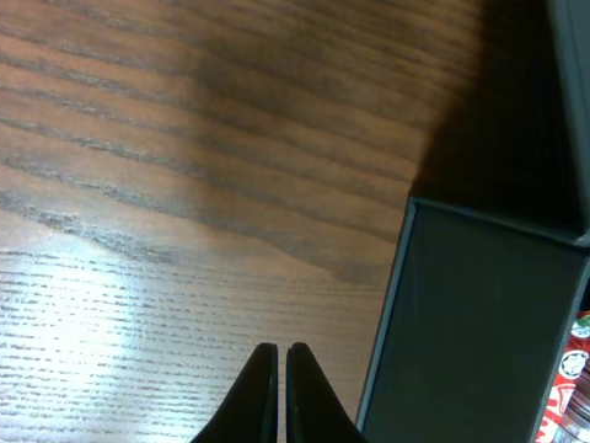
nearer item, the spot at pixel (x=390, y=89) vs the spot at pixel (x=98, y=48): The spot at pixel (x=98, y=48)
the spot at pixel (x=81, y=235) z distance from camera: 6 inches
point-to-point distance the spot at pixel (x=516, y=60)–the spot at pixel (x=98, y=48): 7 inches
